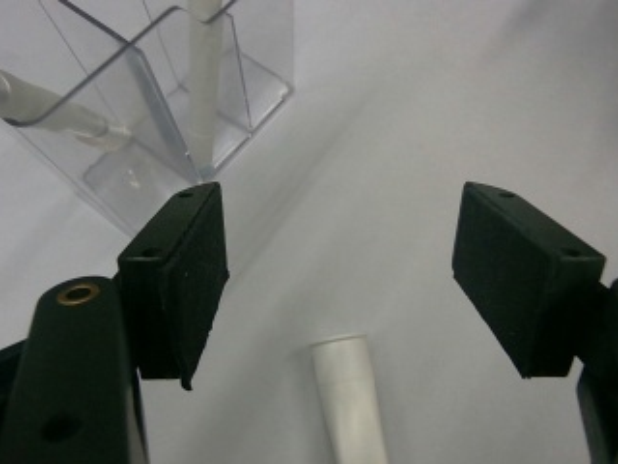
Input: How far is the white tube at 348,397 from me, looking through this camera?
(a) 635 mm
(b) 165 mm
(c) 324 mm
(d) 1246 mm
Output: (b)
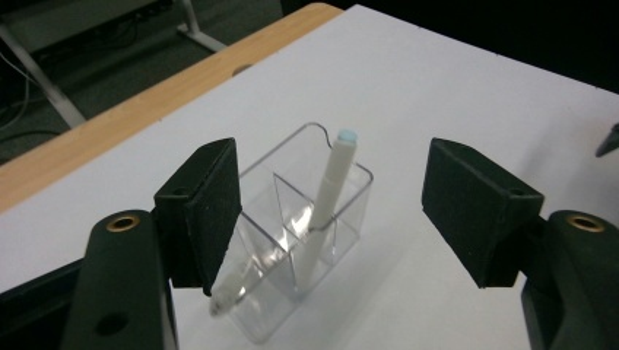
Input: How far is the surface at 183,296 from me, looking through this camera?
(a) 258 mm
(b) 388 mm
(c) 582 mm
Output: (a)
